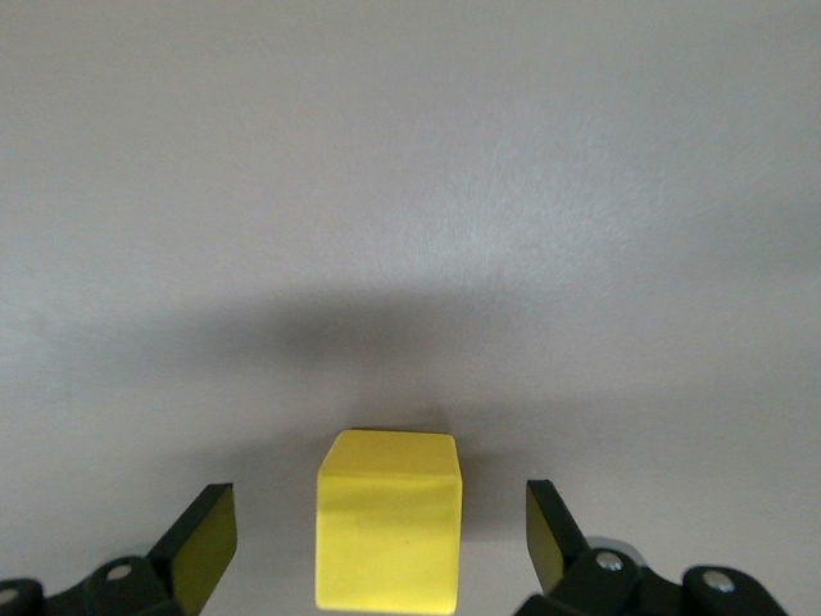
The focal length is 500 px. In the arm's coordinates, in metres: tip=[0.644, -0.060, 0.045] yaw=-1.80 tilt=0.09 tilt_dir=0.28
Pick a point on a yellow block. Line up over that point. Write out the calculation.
Yellow block: pixel (386, 519)
Going straight down, the gripper lands at: (380, 490)
Error right in the image ~ 0.002 m
Error up in the image ~ -0.009 m
Image right, in the arm's axes = (cos(yaw), sin(yaw)) = (cos(-1.80), sin(-1.80)) = (-0.227, -0.974)
Image up, in the arm's axes = (-sin(yaw), cos(yaw)) = (0.974, -0.227)
Move = error right * image right + error up * image up = 0.002 * (-0.227, -0.974) + (-0.009) * (0.974, -0.227) = (-0.009, 0.000) m
New position = tip + move = (0.644, -0.060) + (-0.009, 0.000) = (0.635, -0.060) m
Length of the move = sqrt((-0.009)**2 + 0.000**2) = 0.009 m
Lined up before moving (within 0.02 m)? 0.009 < 0.02, so yes
